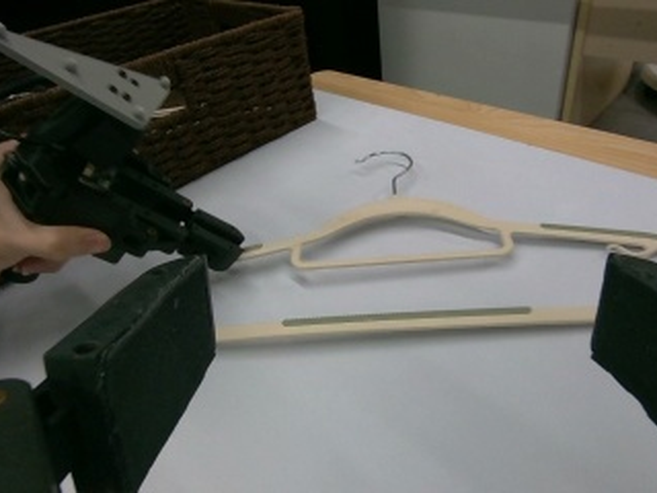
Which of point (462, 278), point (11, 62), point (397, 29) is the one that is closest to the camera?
point (462, 278)

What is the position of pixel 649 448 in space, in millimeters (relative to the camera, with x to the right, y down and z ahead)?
(148, 93, 193)

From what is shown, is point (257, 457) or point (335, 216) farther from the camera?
point (335, 216)

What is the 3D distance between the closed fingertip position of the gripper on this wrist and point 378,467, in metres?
0.142

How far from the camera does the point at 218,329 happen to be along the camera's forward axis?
29.6 cm

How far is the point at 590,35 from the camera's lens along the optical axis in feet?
4.044

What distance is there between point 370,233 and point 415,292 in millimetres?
73

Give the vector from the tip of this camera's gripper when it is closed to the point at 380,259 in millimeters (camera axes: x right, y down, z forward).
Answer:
(20, 3, 205)

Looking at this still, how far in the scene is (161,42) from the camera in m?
0.621

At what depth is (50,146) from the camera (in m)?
0.259

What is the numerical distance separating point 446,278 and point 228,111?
0.279m

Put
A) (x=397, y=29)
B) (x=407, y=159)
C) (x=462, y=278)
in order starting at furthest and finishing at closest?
(x=397, y=29), (x=407, y=159), (x=462, y=278)

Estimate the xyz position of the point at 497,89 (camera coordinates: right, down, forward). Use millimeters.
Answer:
(591, -547, 1506)

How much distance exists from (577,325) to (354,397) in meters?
0.136

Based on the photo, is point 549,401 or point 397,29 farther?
point 397,29

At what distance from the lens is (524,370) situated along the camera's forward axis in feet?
0.770

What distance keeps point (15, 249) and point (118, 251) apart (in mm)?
52

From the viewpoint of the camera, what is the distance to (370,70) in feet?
5.202

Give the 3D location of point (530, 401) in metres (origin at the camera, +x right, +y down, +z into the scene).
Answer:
(0.104, 0.080, 0.221)

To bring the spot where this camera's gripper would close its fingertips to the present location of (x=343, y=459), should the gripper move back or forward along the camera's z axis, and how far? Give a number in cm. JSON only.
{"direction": "forward", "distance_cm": 10.8}

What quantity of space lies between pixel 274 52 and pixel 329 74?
0.253 meters

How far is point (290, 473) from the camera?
218mm

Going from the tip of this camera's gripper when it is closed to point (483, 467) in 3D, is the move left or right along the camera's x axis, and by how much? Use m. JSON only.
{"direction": "right", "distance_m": 0.055}

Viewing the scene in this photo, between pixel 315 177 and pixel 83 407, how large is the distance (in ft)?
1.224

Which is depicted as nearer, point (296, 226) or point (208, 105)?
point (296, 226)

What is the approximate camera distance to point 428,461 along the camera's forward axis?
0.210 m

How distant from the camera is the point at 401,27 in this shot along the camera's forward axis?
5.403 ft
